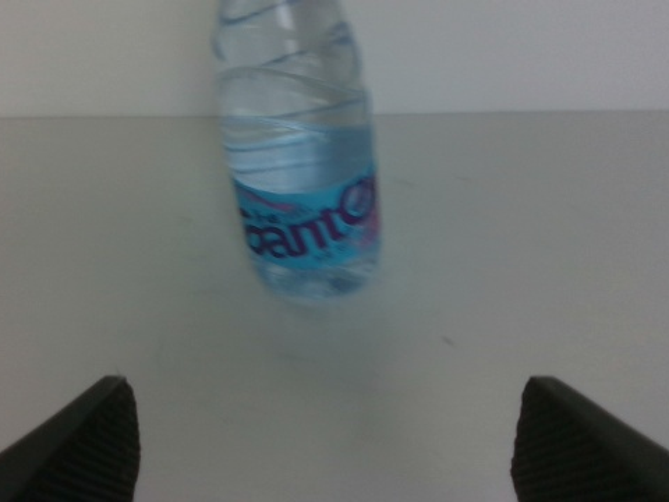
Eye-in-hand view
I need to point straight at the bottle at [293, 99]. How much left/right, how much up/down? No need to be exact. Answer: 7 millimeters to the left, 42 millimeters up
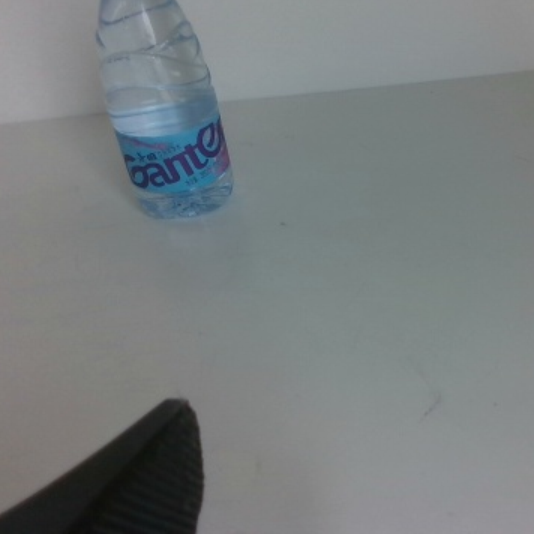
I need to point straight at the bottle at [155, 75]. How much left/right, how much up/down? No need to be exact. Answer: 135 millimeters to the left, 39 millimeters up
